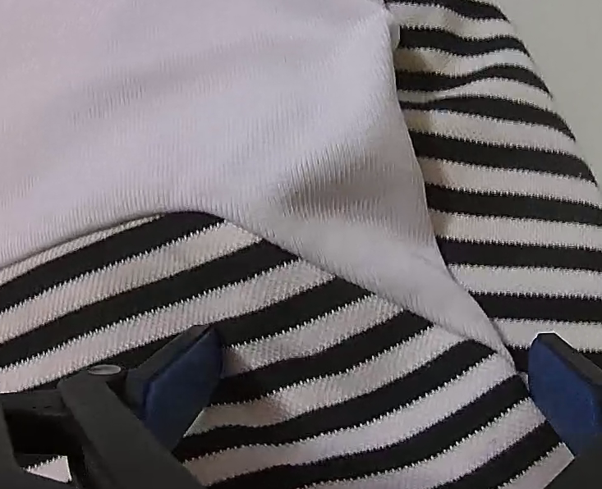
In terms of depth, which comes first from the camera: the point at (x=469, y=79) or the point at (x=436, y=375)?
Answer:
the point at (x=436, y=375)
In terms of depth, which comes first from the camera: the point at (x=536, y=166) or the point at (x=491, y=354)?
Answer:
the point at (x=491, y=354)
In terms of depth, which comes first from the camera: the point at (x=338, y=157) or the point at (x=537, y=180)?
Answer:
the point at (x=338, y=157)
Where along the depth axis is the point at (x=555, y=79), counting from the camera? No need to be exact.
Answer:
20 cm
